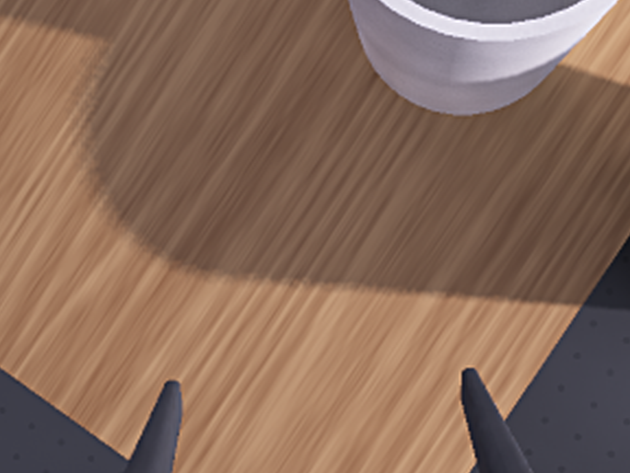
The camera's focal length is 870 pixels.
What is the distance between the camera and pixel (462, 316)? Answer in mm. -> 268 mm
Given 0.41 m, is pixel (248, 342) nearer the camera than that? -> Yes
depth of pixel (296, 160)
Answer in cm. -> 27.3 cm
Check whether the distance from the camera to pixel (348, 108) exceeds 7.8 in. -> Yes
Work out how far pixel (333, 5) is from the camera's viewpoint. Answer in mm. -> 271 mm
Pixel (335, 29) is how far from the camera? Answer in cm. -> 27.1 cm
